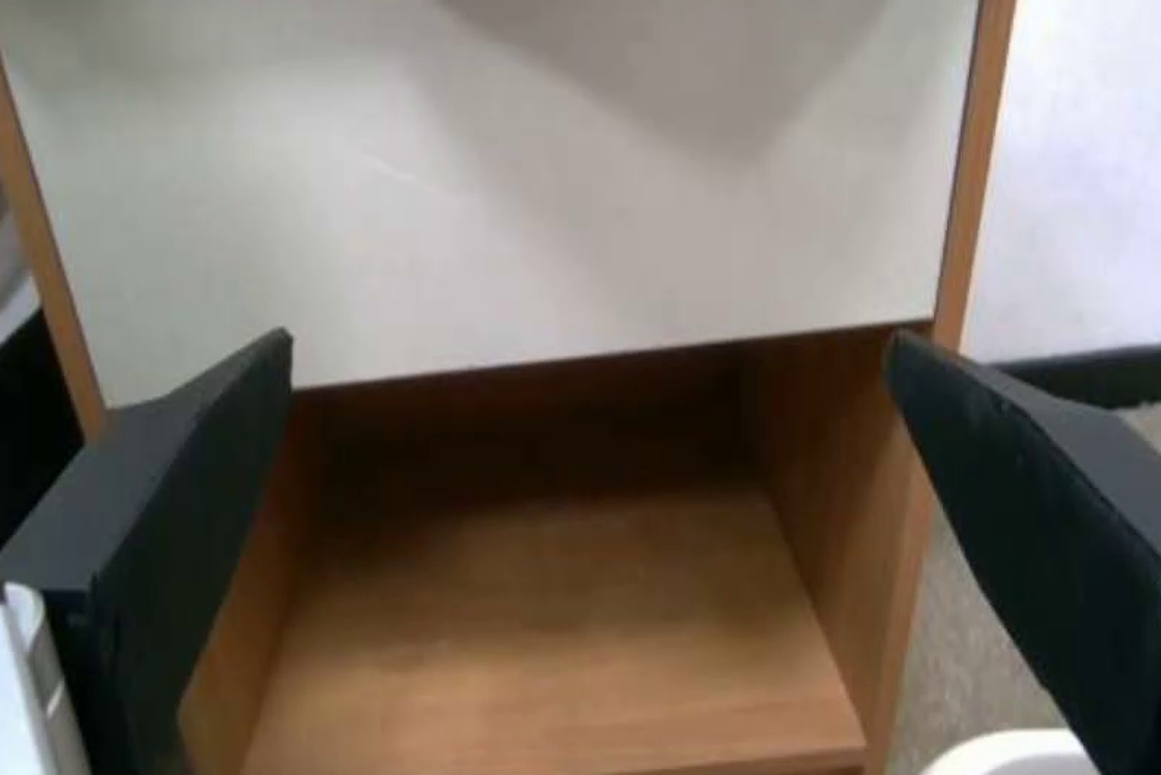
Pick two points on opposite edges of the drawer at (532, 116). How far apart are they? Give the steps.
Physical span ≈ 35.0 cm
Edges: (36, 173), (967, 67)
Apparent span = √((967 − 36)² + (173 − 67)²) = 937 px
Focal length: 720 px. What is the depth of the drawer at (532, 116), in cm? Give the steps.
Distance = focal length × physical span / apparent span = 720 × 35.0 / 937 = 26.9 cm
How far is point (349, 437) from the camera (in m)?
0.649
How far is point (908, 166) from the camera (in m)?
0.278
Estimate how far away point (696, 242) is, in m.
0.287
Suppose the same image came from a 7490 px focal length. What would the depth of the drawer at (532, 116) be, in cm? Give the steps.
Distance = focal length × physical span / apparent span = 7490 × 35.0 / 937 = 279.8 cm
